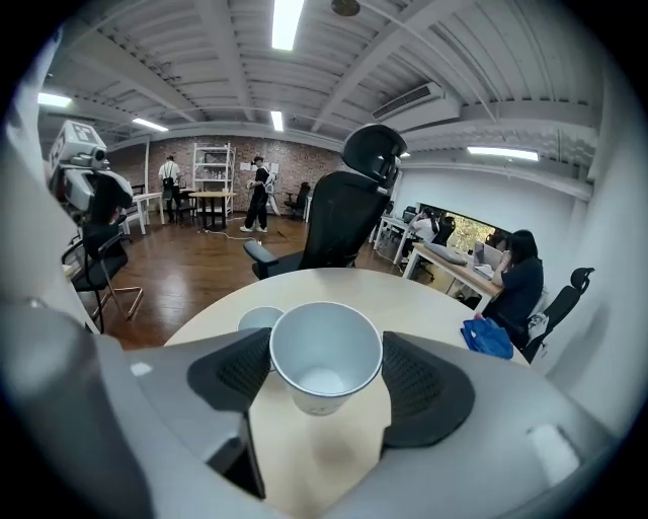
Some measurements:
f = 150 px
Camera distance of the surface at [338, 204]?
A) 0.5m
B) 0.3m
A
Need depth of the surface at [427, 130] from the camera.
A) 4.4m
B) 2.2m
B
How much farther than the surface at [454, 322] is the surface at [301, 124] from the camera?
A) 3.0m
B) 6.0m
A
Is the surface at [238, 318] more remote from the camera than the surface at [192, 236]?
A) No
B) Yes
A
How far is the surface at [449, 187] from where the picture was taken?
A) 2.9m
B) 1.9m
A
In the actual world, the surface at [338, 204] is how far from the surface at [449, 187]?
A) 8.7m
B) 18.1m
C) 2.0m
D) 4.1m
D
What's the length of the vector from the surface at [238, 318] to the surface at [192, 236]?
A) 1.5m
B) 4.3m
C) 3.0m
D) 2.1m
C
